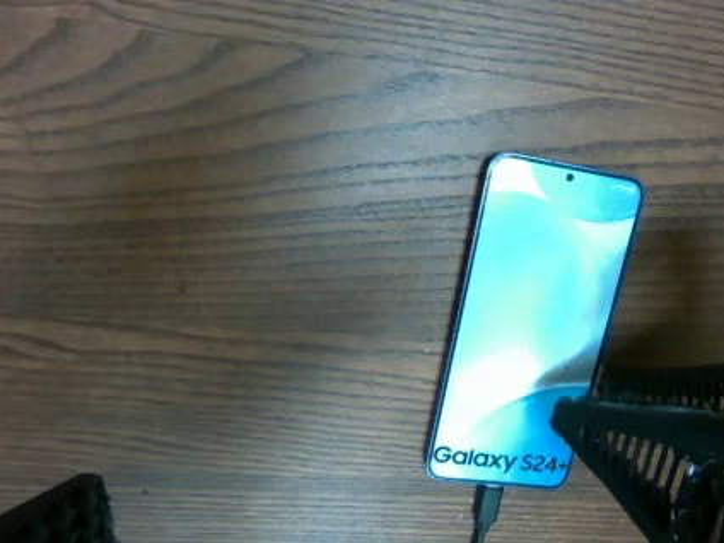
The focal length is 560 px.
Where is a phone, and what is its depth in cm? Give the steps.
Position in the image: (557, 212)
Opposite edges: (501, 484), (568, 163)
Size in the image = √((568 − 501)² + (484 − 163)²) = 328 px
Physical size ≈ 15.7 cm
Depth = focal length × physical size ÷ size in the image = 560 × 15.7 ÷ 328 = 26.8 cm
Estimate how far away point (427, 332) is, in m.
0.262
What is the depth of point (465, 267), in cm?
25.7
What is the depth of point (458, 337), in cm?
25.7
